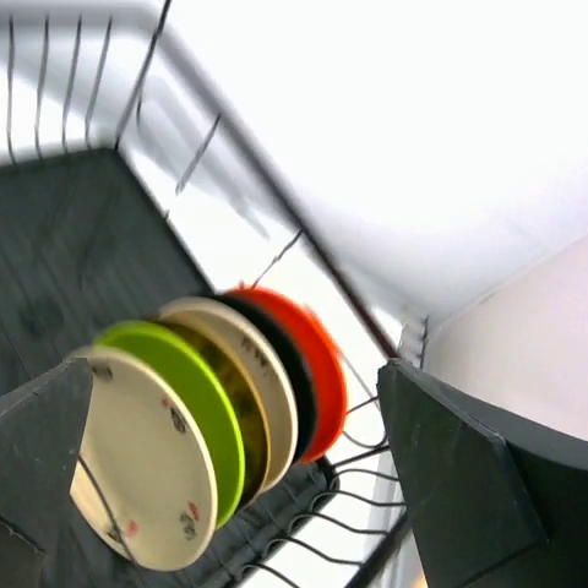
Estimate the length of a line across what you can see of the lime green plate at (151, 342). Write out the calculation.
Real span ~ 13.5 cm
Opposite edges: (130, 321), (242, 490)
Apparent span = sqrt((242 - 130)**2 + (490 - 321)**2) = 203 px
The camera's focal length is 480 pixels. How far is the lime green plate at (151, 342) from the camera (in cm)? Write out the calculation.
Distance = focal length * real span / apparent span = 480 * 13.5 / 203 = 31.9 cm
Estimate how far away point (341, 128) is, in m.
0.543
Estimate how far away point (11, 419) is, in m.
0.096
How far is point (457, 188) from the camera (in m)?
0.550
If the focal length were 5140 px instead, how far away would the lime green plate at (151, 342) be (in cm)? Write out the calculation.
Distance = focal length * real span / apparent span = 5140 * 13.5 / 203 = 341.8 cm
